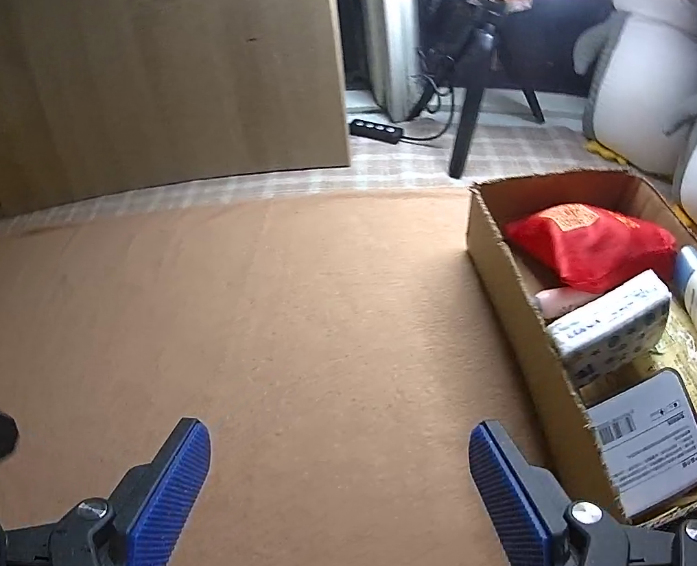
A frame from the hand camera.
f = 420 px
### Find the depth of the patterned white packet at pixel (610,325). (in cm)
about 19.1 centimeters

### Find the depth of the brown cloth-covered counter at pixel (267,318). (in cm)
about 32.2 centimeters

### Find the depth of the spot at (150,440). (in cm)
about 26.2 centimeters

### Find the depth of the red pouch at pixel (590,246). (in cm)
about 26.0 centimeters

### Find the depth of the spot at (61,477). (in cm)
about 24.3 centimeters

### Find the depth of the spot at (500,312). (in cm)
about 28.9 centimeters

